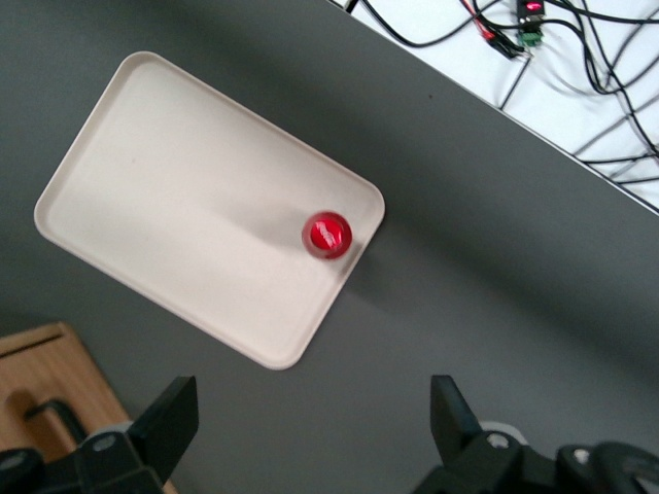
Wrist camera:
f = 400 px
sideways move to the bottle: Right 0.2 centimetres
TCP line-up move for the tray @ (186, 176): Left 18.1 centimetres, up 9.8 centimetres
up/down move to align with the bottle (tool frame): Up 3.7 centimetres
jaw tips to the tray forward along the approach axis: 36.6 centimetres
